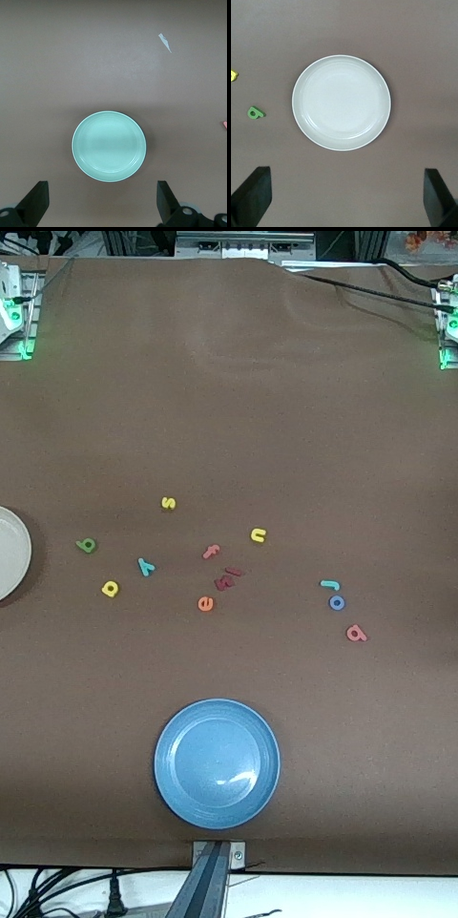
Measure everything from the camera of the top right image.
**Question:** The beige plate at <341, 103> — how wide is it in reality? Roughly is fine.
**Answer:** About 20cm.

